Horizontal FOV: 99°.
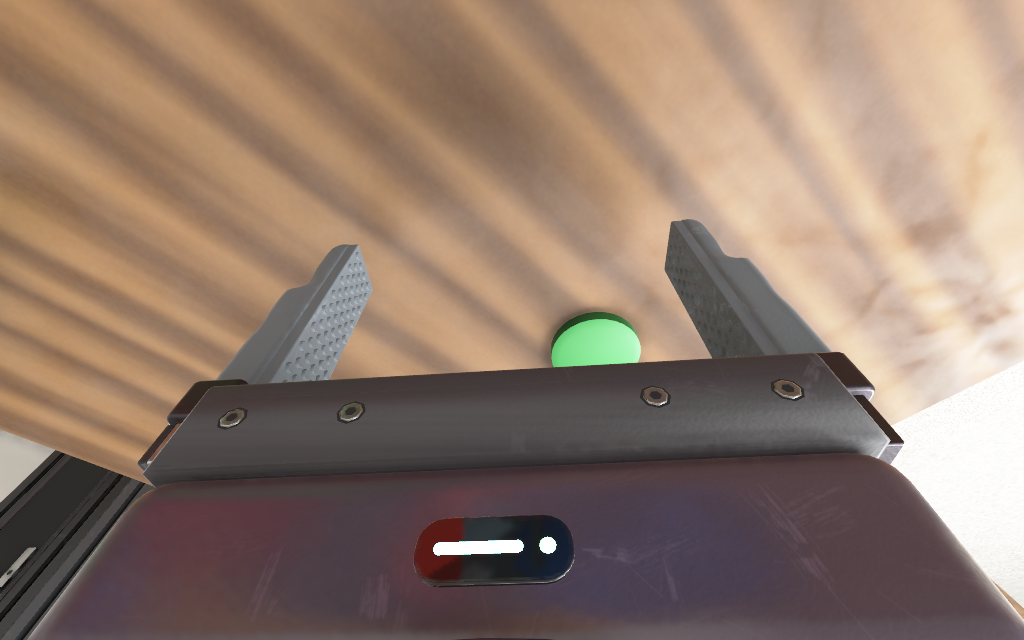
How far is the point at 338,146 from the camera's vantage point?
167 mm

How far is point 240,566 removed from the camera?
2.11 inches

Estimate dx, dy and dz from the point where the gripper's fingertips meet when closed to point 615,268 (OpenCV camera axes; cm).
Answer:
(4.6, 0.0, 3.4)

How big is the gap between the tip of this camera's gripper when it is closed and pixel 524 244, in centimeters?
3.0

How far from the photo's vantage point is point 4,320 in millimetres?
217

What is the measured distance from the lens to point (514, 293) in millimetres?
205

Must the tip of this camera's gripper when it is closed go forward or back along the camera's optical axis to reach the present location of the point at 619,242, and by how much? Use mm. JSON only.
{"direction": "forward", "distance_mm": 27}

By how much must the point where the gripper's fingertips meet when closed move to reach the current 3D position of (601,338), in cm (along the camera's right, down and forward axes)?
(4.2, 3.2, 4.7)

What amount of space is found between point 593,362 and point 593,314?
0.026 meters

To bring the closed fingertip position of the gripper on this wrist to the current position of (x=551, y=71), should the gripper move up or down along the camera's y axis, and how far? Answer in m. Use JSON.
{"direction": "up", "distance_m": 0.063}

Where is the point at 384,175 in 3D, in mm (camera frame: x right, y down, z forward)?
(-50, -57, 174)

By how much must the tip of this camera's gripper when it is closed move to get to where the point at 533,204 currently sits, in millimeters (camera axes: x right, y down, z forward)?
(8, -24, 18)

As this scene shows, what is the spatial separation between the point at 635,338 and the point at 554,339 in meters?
0.039

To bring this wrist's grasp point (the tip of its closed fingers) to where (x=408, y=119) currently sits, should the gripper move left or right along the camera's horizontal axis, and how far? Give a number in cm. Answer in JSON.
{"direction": "left", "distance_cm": 3.9}

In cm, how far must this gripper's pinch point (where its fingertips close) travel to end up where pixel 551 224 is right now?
3.2

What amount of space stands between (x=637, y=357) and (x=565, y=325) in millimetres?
40

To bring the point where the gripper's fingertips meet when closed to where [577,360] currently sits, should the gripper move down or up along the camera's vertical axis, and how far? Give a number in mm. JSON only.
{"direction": "down", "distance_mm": 43}

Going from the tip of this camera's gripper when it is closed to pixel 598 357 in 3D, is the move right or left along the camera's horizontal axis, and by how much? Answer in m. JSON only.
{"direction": "right", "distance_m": 0.042}

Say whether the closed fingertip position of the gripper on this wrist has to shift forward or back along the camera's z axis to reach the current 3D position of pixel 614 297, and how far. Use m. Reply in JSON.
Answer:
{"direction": "forward", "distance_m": 0.043}

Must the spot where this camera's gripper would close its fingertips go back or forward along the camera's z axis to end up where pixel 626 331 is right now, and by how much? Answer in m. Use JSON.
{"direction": "forward", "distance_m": 0.046}
